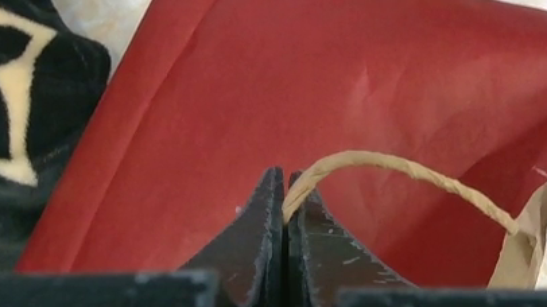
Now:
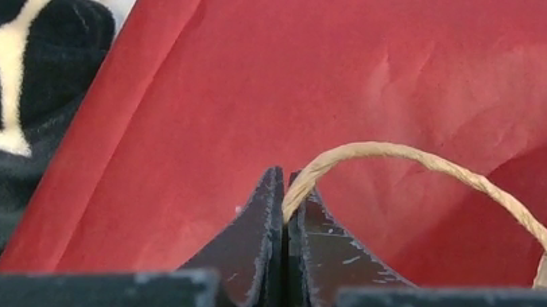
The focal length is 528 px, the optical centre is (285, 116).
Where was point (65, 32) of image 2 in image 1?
[66, 68]
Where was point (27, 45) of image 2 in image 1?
[33, 79]
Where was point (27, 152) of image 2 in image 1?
[34, 182]
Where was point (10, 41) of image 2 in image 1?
[17, 76]
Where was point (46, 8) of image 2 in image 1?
[49, 46]
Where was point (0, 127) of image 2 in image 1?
[8, 157]
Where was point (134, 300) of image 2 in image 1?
on the gripper
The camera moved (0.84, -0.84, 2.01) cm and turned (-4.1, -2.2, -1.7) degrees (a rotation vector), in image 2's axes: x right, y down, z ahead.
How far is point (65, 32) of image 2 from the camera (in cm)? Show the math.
Same point in image 1: (66, 68)
Lens distortion: small
Corrected for the turn = (66, 68) rotated by (4.1, 2.2, 1.7) degrees = (90, 24)
Parallax in x = 90 - 65 = 25 px
Pixels from centre = 90 - 285 = -195 px
Depth = (focal length * move right - pixels from centre * move ahead) / parallax = (528 * 0.84 - (-195) * 2.01) / 25 = (443.52 - (-391.95)) / 25 = 835.47 / 25 = 33.4 cm
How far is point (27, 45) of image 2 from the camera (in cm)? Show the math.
Same point in image 1: (33, 79)
Lens distortion: small
Corrected for the turn = (33, 79) rotated by (4.1, 2.2, 1.7) degrees = (57, 35)
Parallax in x = 57 - 27 = 30 px
Pixels from centre = 57 - 285 = -228 px
Depth = (focal length * move right - pixels from centre * move ahead) / parallax = (528 * 0.84 - (-228) * 2.01) / 30 = (443.52 - (-458.28)) / 30 = 901.8 / 30 = 30.1 cm
